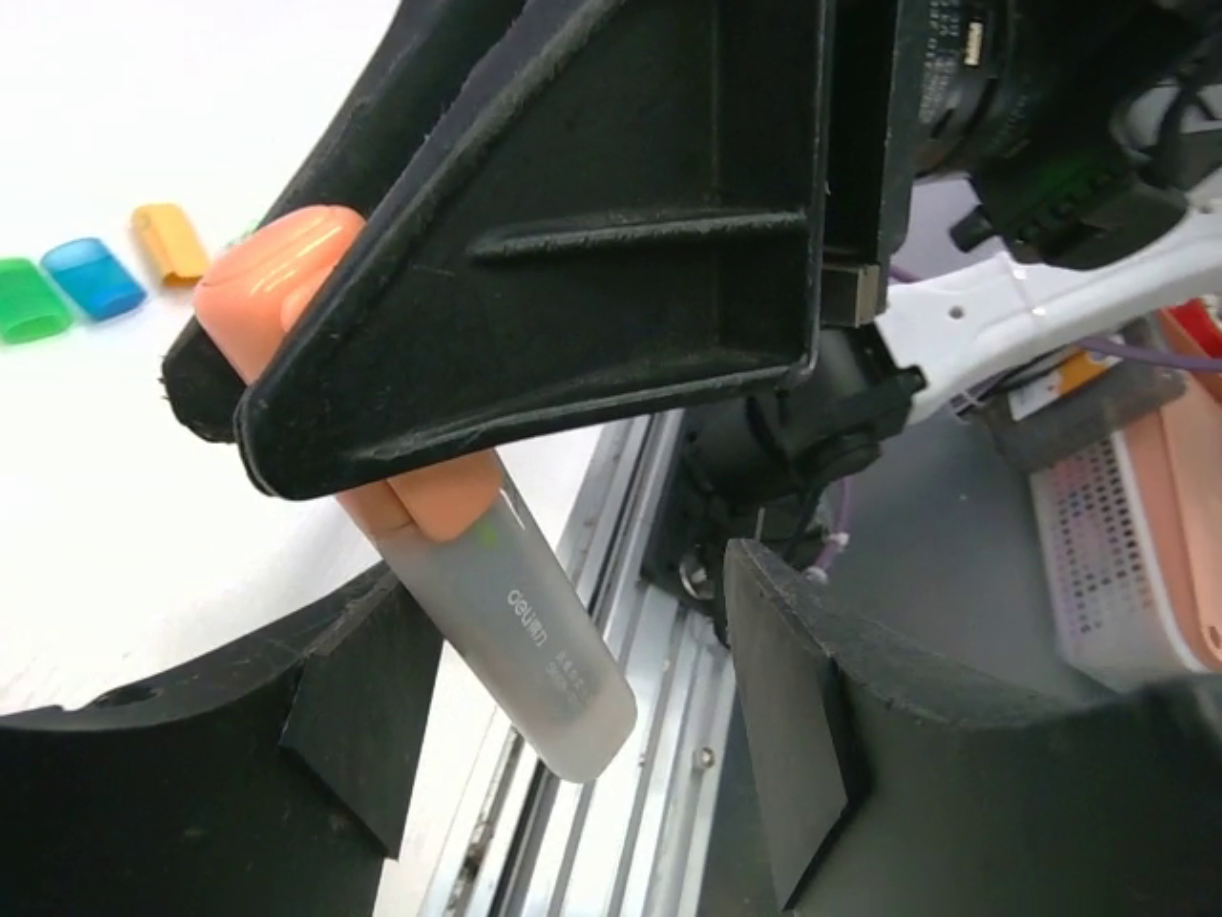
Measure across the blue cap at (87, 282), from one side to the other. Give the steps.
Real size ≈ 2.6 cm
Edge pixels: (70, 298), (116, 257)
Apparent size = √((116 − 70)² + (298 − 257)²) = 62 px
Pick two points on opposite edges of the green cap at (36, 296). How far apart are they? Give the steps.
Real size ≈ 3.0 cm
Edge pixels: (36, 266), (36, 339)
Apparent size = 339 − 266 = 73 px
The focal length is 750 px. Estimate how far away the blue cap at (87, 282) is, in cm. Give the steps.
Depth = focal length × real size / apparent size = 750 × 2.6 / 62 = 31.5 cm
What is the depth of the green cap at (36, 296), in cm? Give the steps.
Depth = focal length × real size / apparent size = 750 × 3.0 / 73 = 30.8 cm
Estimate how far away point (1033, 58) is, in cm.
16.8
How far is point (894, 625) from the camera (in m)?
0.535
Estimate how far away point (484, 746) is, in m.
0.334
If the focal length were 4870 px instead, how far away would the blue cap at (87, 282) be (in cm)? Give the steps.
Depth = focal length × real size / apparent size = 4870 × 2.6 / 62 = 204.2 cm
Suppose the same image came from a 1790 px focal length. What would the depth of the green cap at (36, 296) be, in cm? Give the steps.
Depth = focal length × real size / apparent size = 1790 × 3.0 / 73 = 73.6 cm
